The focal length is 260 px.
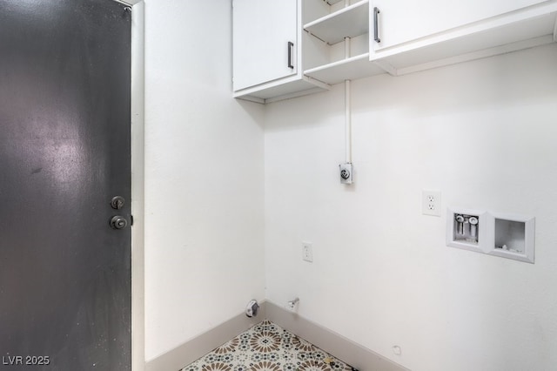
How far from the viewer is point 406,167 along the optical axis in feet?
4.36

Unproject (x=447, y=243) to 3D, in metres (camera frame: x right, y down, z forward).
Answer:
(0.79, 0.27, 1.21)

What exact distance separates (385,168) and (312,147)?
1.60 ft

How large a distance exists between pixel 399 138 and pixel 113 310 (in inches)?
65.8

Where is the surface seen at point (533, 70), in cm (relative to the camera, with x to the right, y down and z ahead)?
(99, -45, 101)

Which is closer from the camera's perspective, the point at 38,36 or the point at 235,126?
the point at 38,36

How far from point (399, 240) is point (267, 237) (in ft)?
3.16

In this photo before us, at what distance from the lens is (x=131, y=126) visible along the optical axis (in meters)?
1.30

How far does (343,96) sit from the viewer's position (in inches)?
61.0

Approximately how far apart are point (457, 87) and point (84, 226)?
5.90ft

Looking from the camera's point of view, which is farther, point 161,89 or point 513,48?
point 161,89

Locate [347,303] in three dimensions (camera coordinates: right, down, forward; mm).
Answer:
(418, 712, 1564)

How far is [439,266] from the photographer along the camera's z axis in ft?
4.07

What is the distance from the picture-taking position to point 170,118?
4.77ft

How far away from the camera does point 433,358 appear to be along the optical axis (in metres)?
1.27

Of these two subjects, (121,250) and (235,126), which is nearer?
(121,250)

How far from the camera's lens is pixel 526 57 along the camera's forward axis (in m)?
1.02

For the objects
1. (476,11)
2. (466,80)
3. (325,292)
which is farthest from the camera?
(325,292)

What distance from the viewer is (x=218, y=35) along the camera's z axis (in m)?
1.66

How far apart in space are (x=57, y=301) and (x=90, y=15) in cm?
127

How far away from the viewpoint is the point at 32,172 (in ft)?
3.44

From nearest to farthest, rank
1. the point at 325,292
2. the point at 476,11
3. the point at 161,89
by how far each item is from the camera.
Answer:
1. the point at 476,11
2. the point at 161,89
3. the point at 325,292

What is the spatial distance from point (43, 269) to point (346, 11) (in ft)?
5.81
